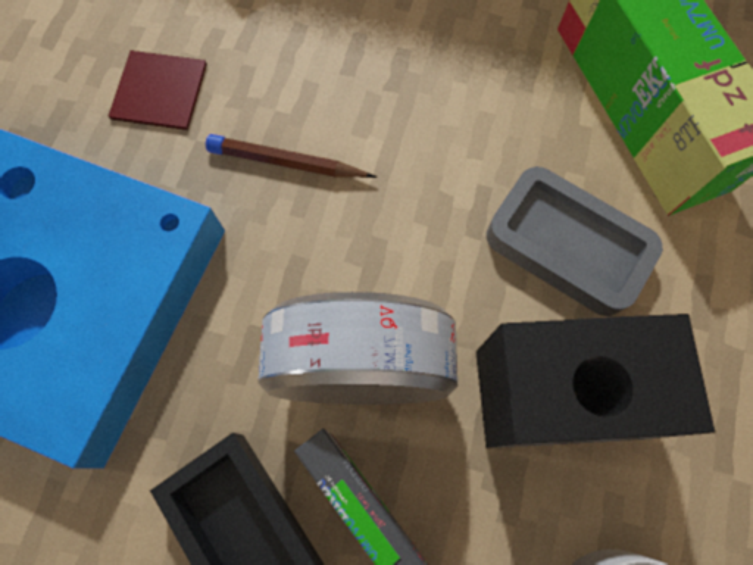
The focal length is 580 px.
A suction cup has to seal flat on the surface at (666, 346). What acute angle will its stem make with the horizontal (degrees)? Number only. 90
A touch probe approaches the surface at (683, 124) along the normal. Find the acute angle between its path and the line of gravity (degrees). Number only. 90
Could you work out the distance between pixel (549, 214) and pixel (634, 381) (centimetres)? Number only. 11.2
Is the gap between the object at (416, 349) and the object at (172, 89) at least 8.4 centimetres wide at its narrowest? yes
